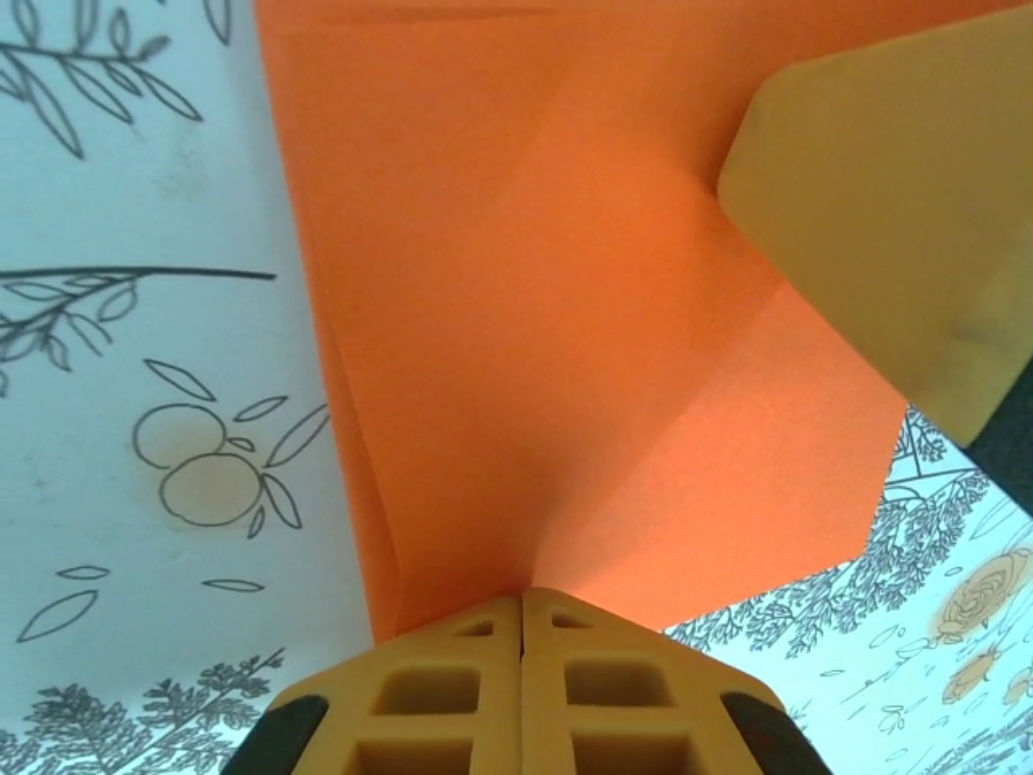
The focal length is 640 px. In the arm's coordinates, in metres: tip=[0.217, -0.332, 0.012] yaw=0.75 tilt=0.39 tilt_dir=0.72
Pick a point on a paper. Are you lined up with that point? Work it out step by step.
Paper: pixel (549, 323)
Going straight down, the gripper lands at: (513, 607)
Gap right in the picture ≈ 0.005 m
Gap up in the picture ≈ 0.045 m
Picture right, in the arm's axes = (cos(yaw), sin(yaw)) = (cos(0.75), sin(0.75)) = (0.732, 0.682)
Picture up, in the arm's axes = (-sin(yaw), cos(yaw)) = (-0.682, 0.732)
Move = gap right × picture right + gap up × picture up = 0.005 × (0.732, 0.682) + 0.045 × (-0.682, 0.732) = (-0.027, 0.036) m
Goal = tip + move = (0.217, -0.332) + (-0.027, 0.036) = (0.190, -0.296) m
Length of the move = √((-0.027)² + 0.036²) = 0.045 m
Lined up (within 0.02 m)? 0.045 ≥ 0.02, so no
